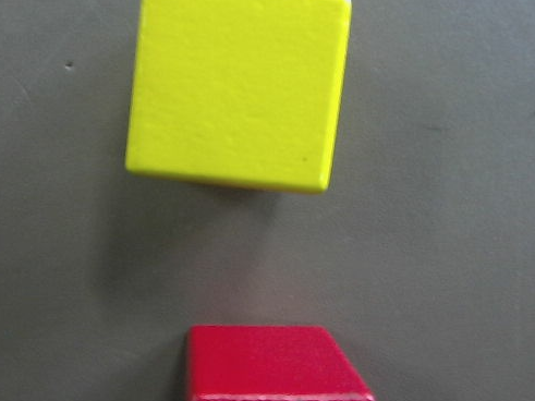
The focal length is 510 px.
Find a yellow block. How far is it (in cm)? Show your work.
Pixel: (238, 80)
Edge pixels: (134, 68), (341, 94)
Size in pixels = √((341 − 134)² + (94 − 68)²) = 209 px
Real size ≈ 4.9 cm
Distance from the camera = focal length × real size / size in pixels = 510 × 4.9 / 209 = 12.0 cm
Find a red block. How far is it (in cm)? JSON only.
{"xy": [277, 385], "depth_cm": 13.3}
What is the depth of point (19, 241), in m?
0.168
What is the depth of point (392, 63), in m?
0.170
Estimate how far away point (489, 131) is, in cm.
17.5
